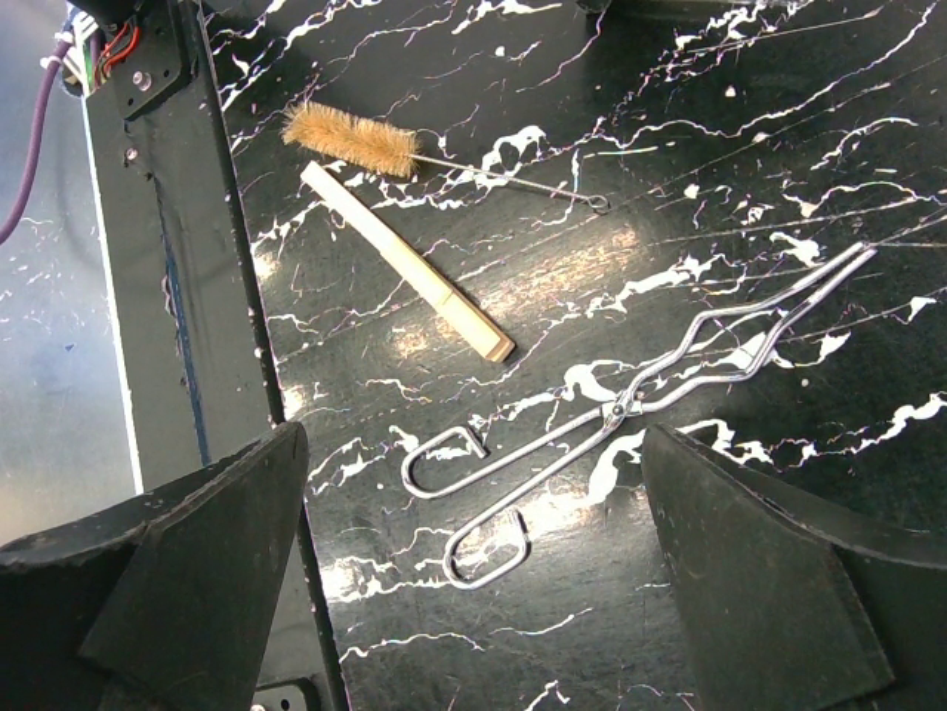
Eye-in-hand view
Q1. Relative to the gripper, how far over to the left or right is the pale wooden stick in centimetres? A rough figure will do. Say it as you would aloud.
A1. two centimetres to the left

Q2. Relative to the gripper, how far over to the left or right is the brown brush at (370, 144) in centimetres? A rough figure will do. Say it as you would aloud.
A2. six centimetres to the left

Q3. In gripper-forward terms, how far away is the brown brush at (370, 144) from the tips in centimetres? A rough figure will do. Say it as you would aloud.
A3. twenty-two centimetres

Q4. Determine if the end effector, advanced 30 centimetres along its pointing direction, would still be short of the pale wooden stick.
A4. no

